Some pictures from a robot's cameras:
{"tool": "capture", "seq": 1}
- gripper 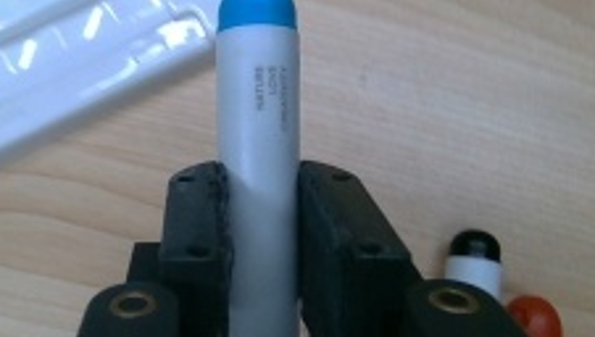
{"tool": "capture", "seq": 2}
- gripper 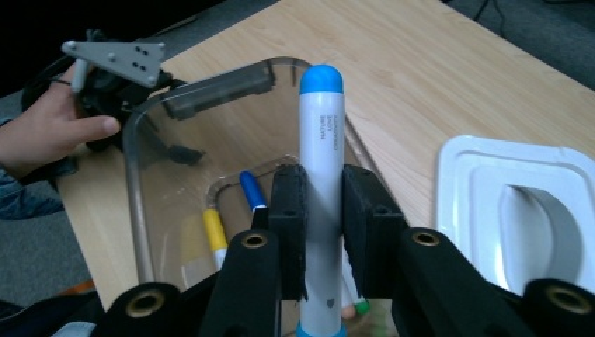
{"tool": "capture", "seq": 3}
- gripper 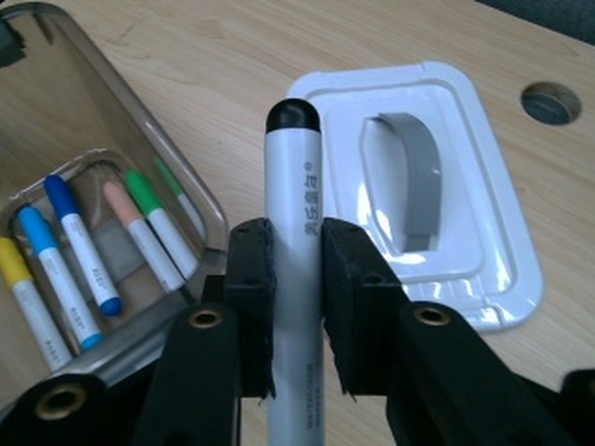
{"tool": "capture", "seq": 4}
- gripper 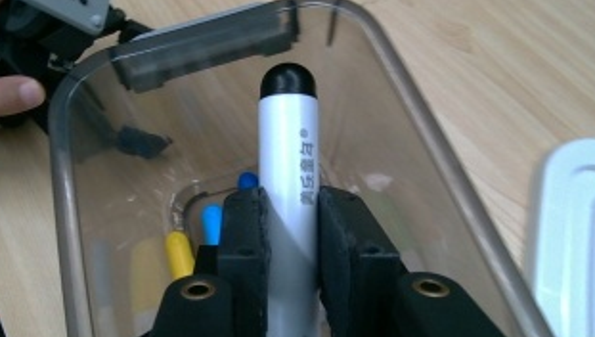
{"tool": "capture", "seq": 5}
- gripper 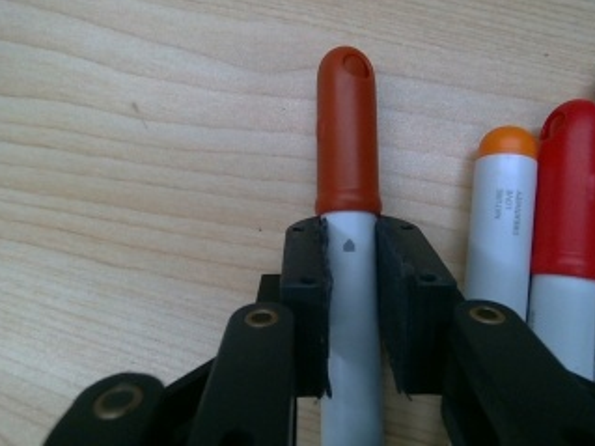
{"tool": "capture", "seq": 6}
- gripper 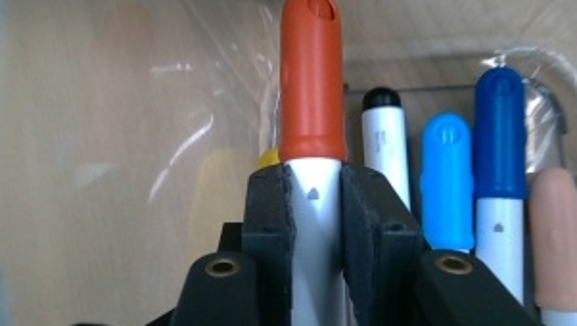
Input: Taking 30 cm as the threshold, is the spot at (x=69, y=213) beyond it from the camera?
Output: No.
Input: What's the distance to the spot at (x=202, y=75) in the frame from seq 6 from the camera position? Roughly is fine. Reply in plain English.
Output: The z-distance from the camera to the spot at (x=202, y=75) in the frame from seq 6 is 18 cm.
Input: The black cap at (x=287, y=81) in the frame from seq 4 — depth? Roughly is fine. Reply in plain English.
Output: The z-distance from the camera to the black cap at (x=287, y=81) in the frame from seq 4 is 11 cm.
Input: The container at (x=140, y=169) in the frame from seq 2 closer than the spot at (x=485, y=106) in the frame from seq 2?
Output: Yes.
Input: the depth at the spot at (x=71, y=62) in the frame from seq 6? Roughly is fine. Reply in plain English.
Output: The spot at (x=71, y=62) in the frame from seq 6 sits 19 cm from the camera.
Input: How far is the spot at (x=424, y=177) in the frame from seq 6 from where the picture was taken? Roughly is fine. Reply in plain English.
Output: The spot at (x=424, y=177) in the frame from seq 6 has a depth from the camera of 15 cm.
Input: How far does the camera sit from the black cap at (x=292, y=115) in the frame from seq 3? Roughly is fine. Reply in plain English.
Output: The scene depth at the black cap at (x=292, y=115) in the frame from seq 3 is 10 cm.
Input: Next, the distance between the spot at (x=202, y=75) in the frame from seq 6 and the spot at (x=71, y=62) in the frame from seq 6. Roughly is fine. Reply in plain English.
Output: The spot at (x=71, y=62) in the frame from seq 6 lies at a distance from the spot at (x=202, y=75) in the frame from seq 6 of about 6 cm.
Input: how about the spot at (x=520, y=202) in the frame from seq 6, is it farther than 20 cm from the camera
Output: No.
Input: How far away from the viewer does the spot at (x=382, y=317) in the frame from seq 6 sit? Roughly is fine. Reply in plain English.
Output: The range from the camera to the spot at (x=382, y=317) in the frame from seq 6 is 7 cm.
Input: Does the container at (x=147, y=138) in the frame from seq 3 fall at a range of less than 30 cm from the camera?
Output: Yes.
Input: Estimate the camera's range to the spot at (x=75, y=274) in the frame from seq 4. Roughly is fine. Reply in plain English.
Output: The z-distance from the camera to the spot at (x=75, y=274) in the frame from seq 4 is 15 cm.
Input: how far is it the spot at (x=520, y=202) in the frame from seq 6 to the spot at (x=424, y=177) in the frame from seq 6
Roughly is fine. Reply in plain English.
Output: Measured in 3D, the distance from the spot at (x=520, y=202) in the frame from seq 6 to the spot at (x=424, y=177) in the frame from seq 6 is 3 cm.
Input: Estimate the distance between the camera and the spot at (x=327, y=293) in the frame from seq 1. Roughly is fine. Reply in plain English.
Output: The image puts the spot at (x=327, y=293) in the frame from seq 1 at a depth of 8 cm.
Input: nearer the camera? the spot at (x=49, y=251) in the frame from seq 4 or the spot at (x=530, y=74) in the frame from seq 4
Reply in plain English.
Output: Looking at the spot at (x=49, y=251) in the frame from seq 4 and the spot at (x=530, y=74) in the frame from seq 4, what sits nearer the lens is the spot at (x=49, y=251) in the frame from seq 4.
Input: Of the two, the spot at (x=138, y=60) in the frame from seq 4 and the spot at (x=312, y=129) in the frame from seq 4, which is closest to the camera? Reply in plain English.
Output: Of the spot at (x=138, y=60) in the frame from seq 4 and the spot at (x=312, y=129) in the frame from seq 4, nearest the camera position is the spot at (x=312, y=129) in the frame from seq 4.
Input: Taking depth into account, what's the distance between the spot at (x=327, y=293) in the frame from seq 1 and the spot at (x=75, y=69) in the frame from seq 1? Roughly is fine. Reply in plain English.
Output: The 3D distance between the spot at (x=327, y=293) in the frame from seq 1 and the spot at (x=75, y=69) in the frame from seq 1 comes to 15 cm.
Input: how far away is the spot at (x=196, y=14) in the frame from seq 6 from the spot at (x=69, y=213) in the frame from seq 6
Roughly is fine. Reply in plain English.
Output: The spot at (x=69, y=213) in the frame from seq 6 and the spot at (x=196, y=14) in the frame from seq 6 sit about 10 cm from each other.
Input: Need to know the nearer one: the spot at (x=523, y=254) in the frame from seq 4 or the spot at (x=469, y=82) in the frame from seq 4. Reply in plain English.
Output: Measured from the camera, the closer of the spot at (x=523, y=254) in the frame from seq 4 and the spot at (x=469, y=82) in the frame from seq 4 is the spot at (x=523, y=254) in the frame from seq 4.
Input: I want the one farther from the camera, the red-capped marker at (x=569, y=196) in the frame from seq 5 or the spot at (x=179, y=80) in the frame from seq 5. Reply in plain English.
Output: Measured from the camera, the farther of the red-capped marker at (x=569, y=196) in the frame from seq 5 and the spot at (x=179, y=80) in the frame from seq 5 is the spot at (x=179, y=80) in the frame from seq 5.
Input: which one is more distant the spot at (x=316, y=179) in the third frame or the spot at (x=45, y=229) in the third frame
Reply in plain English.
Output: Looking at the spot at (x=316, y=179) in the third frame and the spot at (x=45, y=229) in the third frame, the one further back is the spot at (x=45, y=229) in the third frame.
